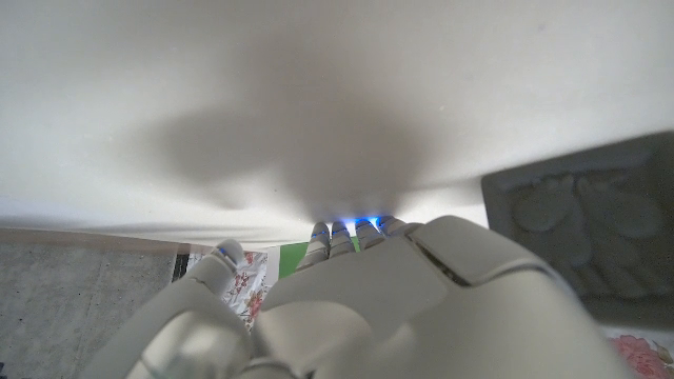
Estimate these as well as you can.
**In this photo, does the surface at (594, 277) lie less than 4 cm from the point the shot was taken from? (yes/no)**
No

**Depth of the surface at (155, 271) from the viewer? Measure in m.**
That's 1.031 m.

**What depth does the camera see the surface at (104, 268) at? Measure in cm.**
About 87.8 cm from the camera.

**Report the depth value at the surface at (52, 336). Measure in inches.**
29.6 in.

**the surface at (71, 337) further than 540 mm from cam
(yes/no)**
Yes

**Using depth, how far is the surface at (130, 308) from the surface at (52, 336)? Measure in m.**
Roughly 0.203 m.

